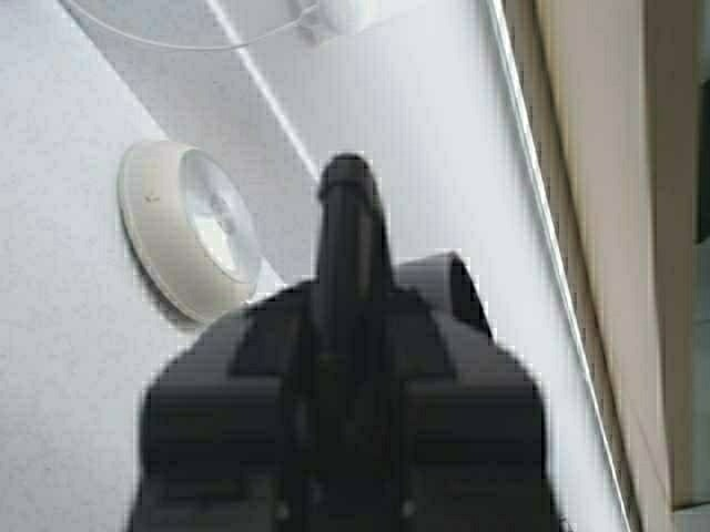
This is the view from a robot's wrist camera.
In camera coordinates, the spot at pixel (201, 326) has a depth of 553 millimetres.
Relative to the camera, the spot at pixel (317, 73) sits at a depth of 579 millimetres.
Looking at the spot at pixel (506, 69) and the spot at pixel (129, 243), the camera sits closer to the spot at pixel (129, 243).
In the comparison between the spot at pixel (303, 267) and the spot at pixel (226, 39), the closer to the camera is the spot at pixel (226, 39).
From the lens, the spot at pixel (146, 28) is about 523 millimetres away.
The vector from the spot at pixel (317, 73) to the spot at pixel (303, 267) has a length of 230 millimetres.
